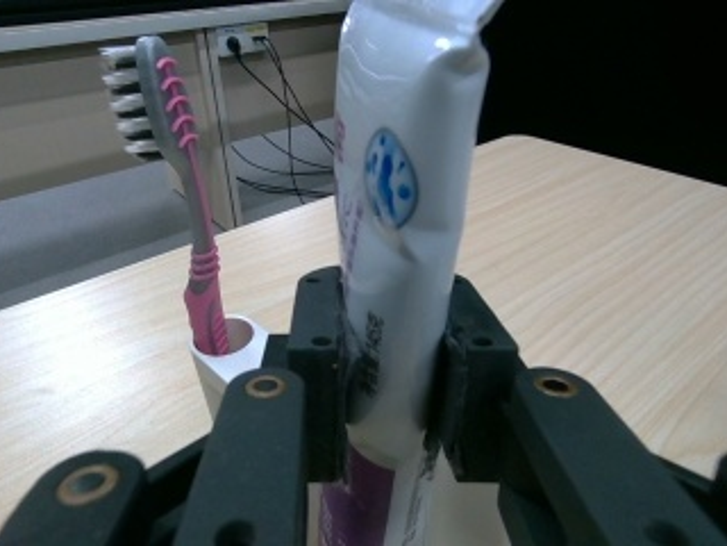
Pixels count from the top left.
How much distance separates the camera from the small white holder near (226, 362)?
14.8 cm
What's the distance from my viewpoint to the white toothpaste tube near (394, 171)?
6.4 cm
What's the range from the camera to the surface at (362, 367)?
8.1 cm
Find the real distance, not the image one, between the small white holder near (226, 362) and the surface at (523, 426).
10.3 cm
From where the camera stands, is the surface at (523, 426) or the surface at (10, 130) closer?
The surface at (523, 426)
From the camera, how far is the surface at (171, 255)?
39.0 cm
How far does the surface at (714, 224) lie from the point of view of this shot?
42.0 cm
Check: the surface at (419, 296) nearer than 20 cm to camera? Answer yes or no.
Yes
